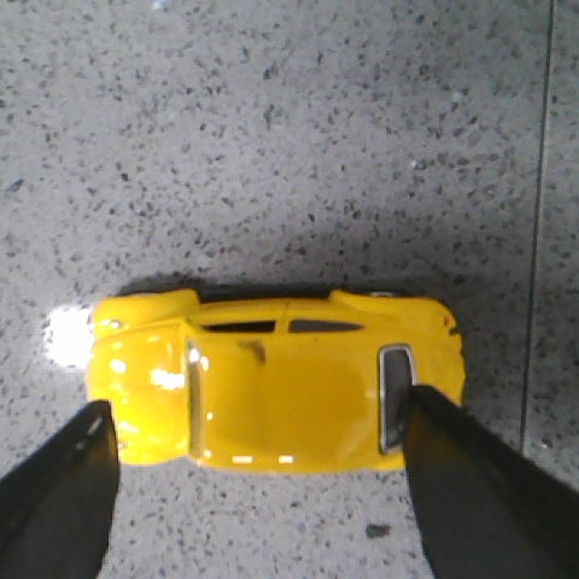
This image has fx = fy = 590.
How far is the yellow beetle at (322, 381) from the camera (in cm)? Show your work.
True size ≈ 10.0 cm
Endpoints: (87, 381), (463, 381)
Apparent size = 463 − 87 = 376 px
Depth = focal length × true size ÷ apparent size = 590 × 10.0 ÷ 376 = 15.7 cm
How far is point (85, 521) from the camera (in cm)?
9.3
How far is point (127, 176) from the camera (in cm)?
18.0
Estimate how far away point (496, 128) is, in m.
0.17
